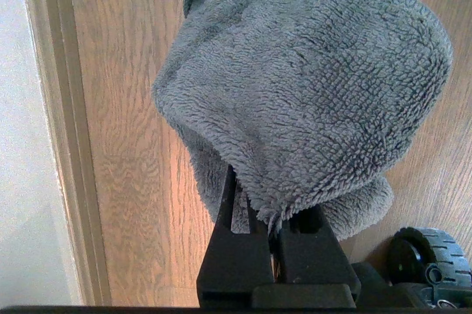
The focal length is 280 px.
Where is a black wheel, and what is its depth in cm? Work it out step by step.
Location: (423, 247)
Edges: (387, 255), (465, 258)
Span in the image = √((465 - 387)² + (258 - 255)²) = 78 px
Real span ≈ 12.6 cm
Distance = focal length × real span / span in the image = 280 × 12.6 / 78 = 45.2 cm
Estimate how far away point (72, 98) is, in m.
0.44
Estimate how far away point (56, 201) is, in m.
0.46
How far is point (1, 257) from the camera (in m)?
0.39
